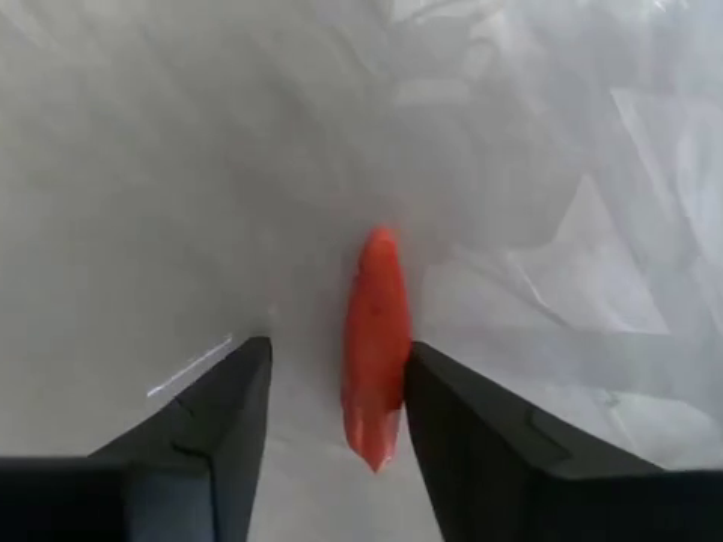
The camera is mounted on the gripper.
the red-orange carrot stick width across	1.3 cm.
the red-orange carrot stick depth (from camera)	9.6 cm.
